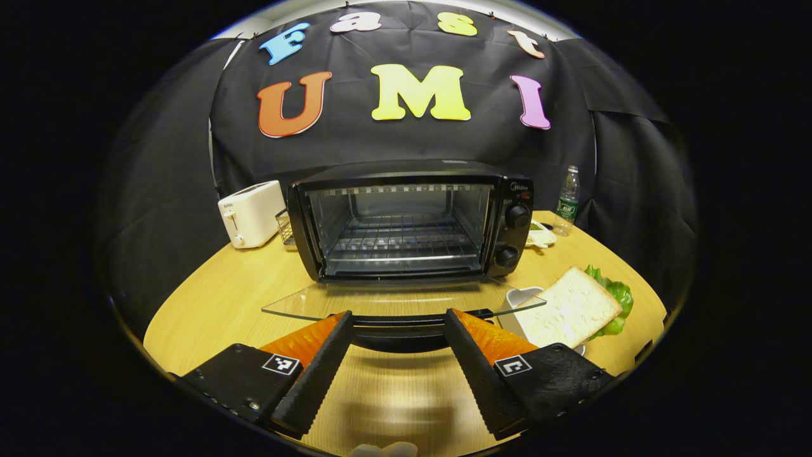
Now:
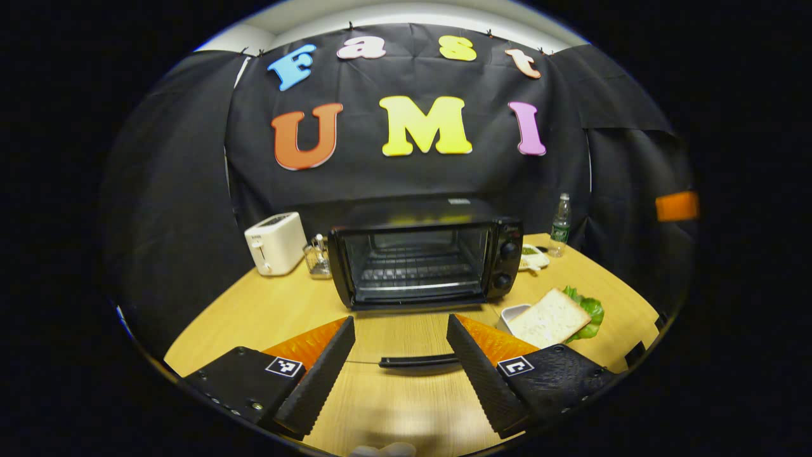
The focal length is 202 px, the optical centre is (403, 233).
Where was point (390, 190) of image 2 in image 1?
[379, 156]
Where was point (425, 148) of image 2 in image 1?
[419, 113]
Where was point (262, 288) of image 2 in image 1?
[235, 262]
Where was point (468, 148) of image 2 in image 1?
[466, 116]
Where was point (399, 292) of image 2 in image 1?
[380, 265]
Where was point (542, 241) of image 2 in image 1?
[546, 218]
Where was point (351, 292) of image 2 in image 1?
[318, 263]
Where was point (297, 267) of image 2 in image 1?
[273, 239]
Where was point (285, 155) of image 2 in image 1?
[269, 123]
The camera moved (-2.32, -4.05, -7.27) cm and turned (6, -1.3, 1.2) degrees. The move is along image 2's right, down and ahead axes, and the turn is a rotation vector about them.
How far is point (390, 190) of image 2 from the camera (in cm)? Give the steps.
In image 1: (379, 156)
Lens distortion: too large to triangulate
Depth ≈ 71.6 cm
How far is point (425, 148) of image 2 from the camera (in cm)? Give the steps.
In image 1: (419, 113)
Lens distortion: too large to triangulate
Depth ≈ 69.2 cm
